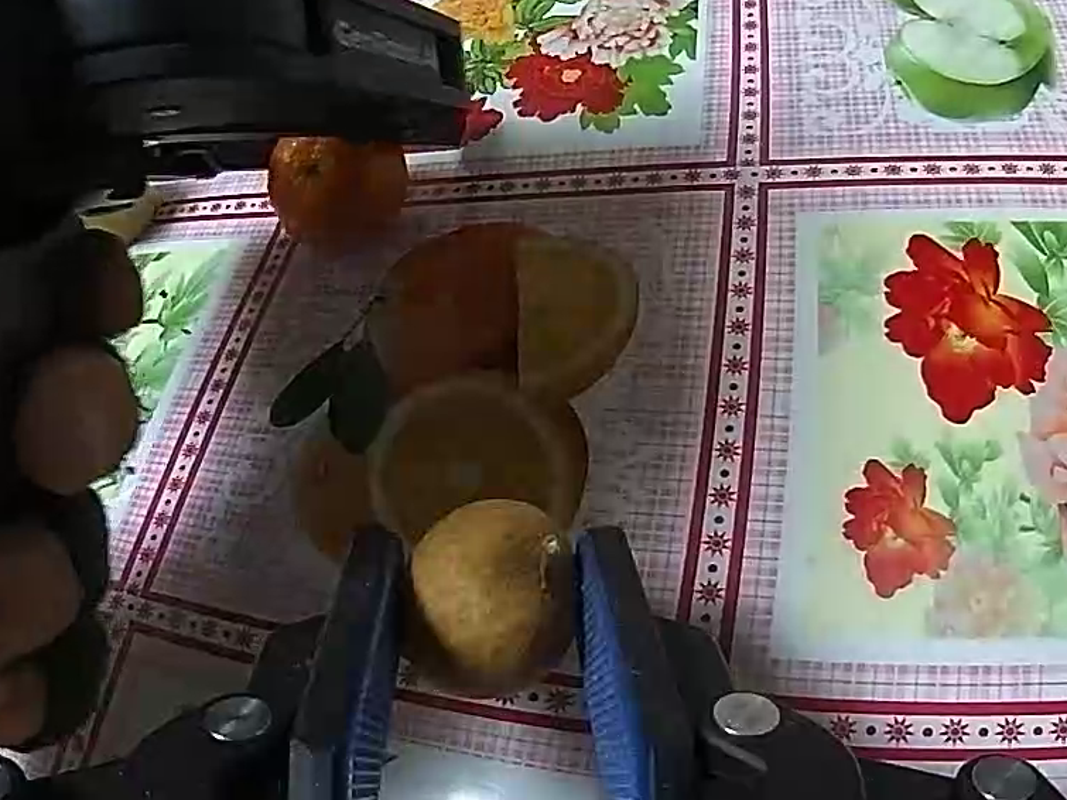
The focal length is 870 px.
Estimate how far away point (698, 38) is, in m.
0.233
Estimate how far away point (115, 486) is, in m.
0.202
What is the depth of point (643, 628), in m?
0.092
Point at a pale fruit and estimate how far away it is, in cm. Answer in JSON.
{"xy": [495, 570], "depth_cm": 11.0}
